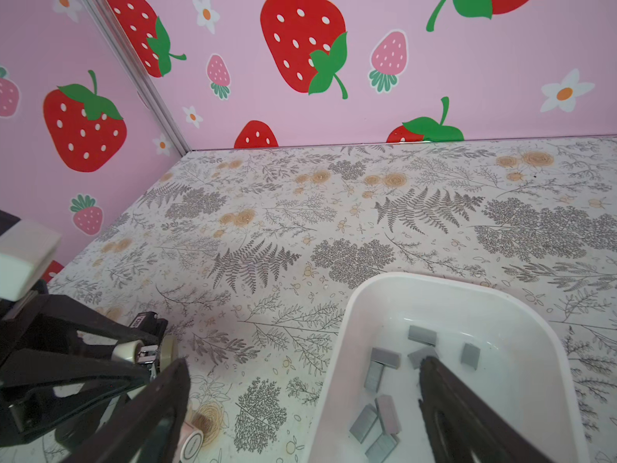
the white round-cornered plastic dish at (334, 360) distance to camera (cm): 22.6
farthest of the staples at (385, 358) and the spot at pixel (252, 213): spot at pixel (252, 213)
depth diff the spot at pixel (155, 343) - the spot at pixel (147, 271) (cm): -25.9
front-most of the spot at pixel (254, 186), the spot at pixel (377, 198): spot at pixel (377, 198)
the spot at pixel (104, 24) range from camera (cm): 61.0
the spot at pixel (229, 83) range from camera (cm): 63.7
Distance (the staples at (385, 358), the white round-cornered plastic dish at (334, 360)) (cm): 7.7
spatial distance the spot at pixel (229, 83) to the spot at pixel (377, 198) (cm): 47.1
